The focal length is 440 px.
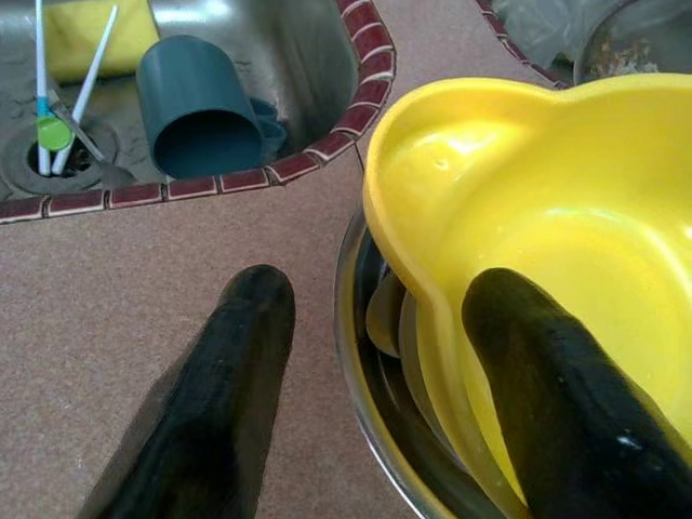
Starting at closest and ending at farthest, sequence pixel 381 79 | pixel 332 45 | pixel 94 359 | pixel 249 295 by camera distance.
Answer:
pixel 249 295 < pixel 94 359 < pixel 381 79 < pixel 332 45

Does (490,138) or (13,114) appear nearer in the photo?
(490,138)

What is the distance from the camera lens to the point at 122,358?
13.6cm

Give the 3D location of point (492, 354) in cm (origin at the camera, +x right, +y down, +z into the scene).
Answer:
(3.0, 2.0, 9.0)

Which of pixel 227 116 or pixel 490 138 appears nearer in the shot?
pixel 490 138

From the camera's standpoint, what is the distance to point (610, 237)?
0.441ft

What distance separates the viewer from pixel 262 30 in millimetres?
397

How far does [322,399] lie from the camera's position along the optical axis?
13.7 cm

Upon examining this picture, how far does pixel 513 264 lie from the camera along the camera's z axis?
13.5 cm

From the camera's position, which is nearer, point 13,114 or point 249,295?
point 249,295

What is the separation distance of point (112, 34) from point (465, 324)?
1.355ft

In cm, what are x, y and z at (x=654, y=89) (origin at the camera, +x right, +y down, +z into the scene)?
(6.9, -3.8, 9.9)

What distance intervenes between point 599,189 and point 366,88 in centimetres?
12.5

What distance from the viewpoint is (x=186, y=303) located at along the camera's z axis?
5.78 inches

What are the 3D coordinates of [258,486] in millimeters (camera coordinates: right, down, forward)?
(-15, 38, 73)

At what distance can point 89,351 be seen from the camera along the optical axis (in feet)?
0.45

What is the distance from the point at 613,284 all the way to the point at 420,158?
0.07 metres

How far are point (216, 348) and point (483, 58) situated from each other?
218 millimetres

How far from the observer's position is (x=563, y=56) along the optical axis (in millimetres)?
441

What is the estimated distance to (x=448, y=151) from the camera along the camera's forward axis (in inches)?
4.42

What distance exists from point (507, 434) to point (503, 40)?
223mm

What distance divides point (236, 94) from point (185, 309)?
21.8 centimetres

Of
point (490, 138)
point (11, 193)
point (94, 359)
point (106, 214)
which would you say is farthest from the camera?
point (11, 193)
